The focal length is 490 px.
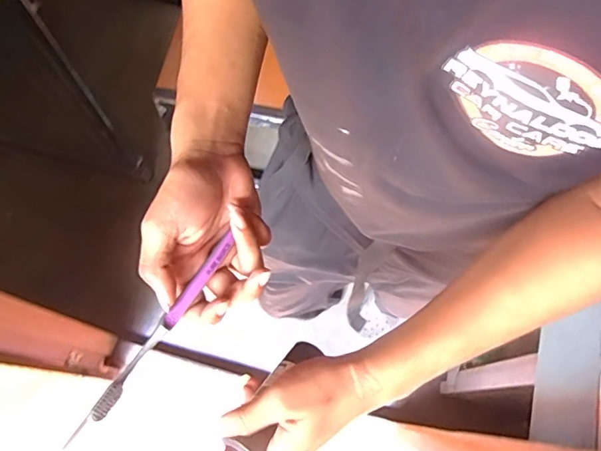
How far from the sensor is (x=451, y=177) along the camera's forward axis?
1.118 ft

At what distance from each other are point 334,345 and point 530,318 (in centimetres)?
97.8

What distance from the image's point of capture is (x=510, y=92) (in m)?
0.23

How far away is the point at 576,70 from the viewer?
19.9 centimetres

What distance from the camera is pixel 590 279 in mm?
334

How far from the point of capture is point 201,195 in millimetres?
354

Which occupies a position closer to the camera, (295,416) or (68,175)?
(295,416)

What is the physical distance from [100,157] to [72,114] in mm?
142

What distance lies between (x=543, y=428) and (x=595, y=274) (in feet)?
1.19

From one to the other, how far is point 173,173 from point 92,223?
3.980 ft

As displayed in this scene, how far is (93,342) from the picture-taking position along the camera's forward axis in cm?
114.2

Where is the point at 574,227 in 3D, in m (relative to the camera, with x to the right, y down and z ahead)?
(0.195, 0.001, 0.347)

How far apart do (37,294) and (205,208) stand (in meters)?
1.16

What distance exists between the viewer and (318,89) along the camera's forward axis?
1.071ft

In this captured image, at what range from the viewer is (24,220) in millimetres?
1367

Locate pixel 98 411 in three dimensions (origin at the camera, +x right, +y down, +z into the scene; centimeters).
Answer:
(-13.6, 12.5, 32.7)

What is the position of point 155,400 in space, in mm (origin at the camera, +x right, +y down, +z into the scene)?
(-376, 455, 1268)

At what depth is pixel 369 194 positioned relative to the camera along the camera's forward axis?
1.297 ft

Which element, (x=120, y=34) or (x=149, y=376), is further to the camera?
(x=120, y=34)

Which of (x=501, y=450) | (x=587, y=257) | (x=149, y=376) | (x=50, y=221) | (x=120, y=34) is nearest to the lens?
(x=587, y=257)

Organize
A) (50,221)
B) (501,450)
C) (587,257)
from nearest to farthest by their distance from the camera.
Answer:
(587,257), (501,450), (50,221)

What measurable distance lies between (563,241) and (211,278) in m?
0.26

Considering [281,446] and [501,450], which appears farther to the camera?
[501,450]
